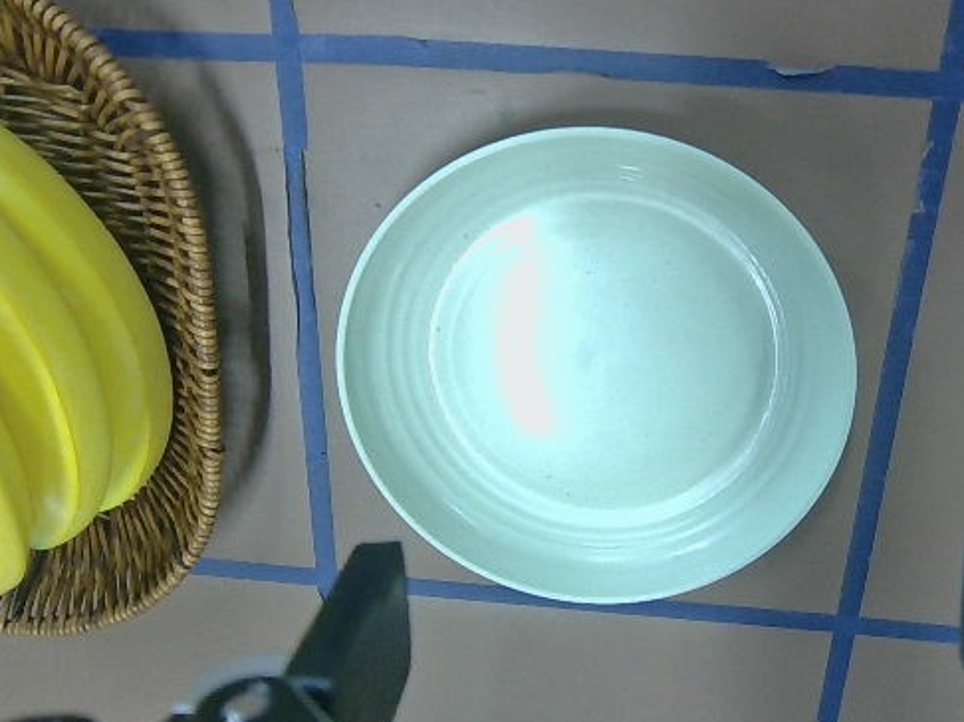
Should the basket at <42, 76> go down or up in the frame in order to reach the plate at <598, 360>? Down
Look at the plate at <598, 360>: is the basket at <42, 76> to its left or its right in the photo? Left
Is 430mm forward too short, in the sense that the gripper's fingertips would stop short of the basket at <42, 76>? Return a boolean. False
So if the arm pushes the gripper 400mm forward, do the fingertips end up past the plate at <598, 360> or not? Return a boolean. True
